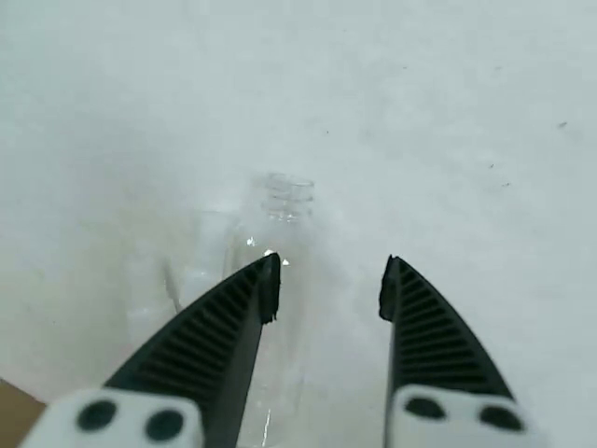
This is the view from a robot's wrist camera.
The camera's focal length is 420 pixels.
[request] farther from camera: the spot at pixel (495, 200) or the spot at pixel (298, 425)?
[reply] the spot at pixel (298, 425)
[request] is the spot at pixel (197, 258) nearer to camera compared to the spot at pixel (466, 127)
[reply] nope
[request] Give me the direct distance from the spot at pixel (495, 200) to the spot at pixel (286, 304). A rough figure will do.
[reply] 0.10 metres
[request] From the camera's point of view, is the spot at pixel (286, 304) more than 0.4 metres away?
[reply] nope
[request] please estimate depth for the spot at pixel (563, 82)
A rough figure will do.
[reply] 0.16 metres
